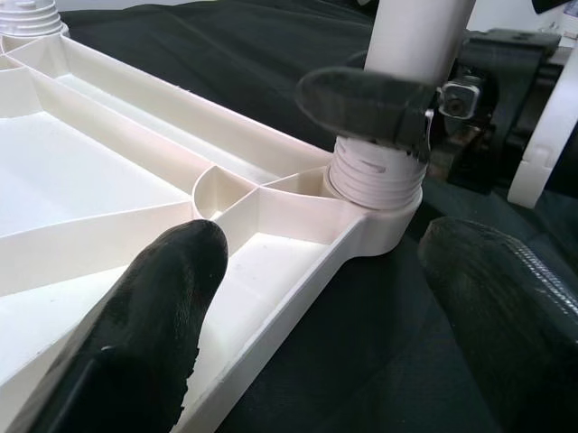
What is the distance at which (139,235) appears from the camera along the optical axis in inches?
7.28

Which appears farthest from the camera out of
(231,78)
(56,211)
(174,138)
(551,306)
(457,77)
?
(231,78)

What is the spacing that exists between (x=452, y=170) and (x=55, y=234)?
0.18 m

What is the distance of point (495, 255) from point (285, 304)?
9.0 centimetres

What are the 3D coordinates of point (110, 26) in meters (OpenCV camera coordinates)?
(-0.205, -0.217, 0.405)

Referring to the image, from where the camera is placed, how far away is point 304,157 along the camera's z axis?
0.753ft

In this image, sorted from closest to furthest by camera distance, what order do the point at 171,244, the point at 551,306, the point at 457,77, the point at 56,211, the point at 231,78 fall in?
the point at 551,306
the point at 171,244
the point at 457,77
the point at 56,211
the point at 231,78

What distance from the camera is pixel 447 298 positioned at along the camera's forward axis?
0.08 m

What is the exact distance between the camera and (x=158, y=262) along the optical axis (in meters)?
0.07

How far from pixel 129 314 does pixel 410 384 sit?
0.13m

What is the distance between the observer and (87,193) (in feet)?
0.72

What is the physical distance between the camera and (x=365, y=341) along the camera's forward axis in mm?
167

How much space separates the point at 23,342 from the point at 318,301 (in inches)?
5.11

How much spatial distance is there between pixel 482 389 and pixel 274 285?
0.12 metres

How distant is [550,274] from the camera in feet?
0.21

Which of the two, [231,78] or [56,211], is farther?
[231,78]

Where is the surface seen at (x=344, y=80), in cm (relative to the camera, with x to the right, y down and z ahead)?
(2.2, -5.9, 15.6)

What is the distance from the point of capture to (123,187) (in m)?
0.23

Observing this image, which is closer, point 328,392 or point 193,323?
point 193,323

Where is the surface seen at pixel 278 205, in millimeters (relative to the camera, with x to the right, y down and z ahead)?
(-8, -7, 199)

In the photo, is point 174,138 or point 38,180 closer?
point 38,180

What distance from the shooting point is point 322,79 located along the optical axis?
0.16 meters

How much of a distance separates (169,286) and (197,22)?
18.29 inches
